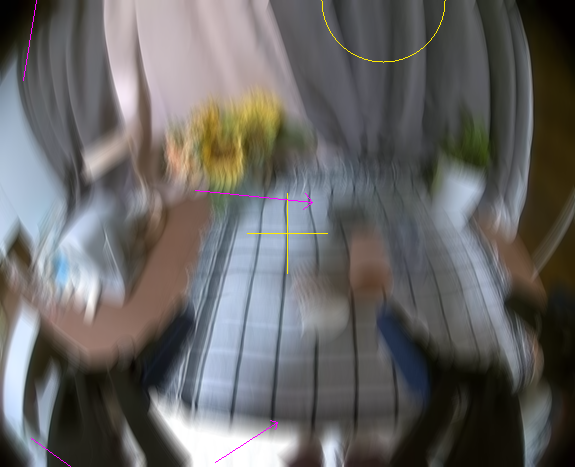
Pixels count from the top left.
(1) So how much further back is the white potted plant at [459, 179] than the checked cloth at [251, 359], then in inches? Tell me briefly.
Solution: Roughly 2.4 inches farther from the camera.
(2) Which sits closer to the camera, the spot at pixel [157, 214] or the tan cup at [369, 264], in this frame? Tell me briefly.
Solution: The tan cup at [369, 264], I think.
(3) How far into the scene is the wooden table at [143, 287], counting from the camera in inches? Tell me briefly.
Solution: Approximately 16.7 inches.
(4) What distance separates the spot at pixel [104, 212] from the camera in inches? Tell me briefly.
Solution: Estimated at 13.4 inches.
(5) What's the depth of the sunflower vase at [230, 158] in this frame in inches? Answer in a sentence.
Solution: It's roughly 14.4 inches from the lens.
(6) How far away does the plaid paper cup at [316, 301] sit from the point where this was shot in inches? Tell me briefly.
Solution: About 11.7 inches from the camera.
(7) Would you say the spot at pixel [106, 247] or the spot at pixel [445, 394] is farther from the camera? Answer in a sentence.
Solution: The spot at pixel [106, 247], it's more distant.
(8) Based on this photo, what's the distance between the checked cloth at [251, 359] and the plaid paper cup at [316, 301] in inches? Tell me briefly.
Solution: Roughly 5.5 inches in a straight line.
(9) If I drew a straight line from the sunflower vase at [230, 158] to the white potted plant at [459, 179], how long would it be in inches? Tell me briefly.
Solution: Around 19.5 inches, point to point.
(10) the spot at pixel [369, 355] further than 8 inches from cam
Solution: yes
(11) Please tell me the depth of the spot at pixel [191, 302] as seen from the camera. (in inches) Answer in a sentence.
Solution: The spot at pixel [191, 302] sits about 15.2 inches away.
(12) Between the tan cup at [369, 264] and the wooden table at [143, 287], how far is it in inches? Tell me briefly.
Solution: Close to 18.5 inches.
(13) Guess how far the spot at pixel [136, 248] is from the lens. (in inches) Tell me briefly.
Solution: Maybe 19.9 inches.
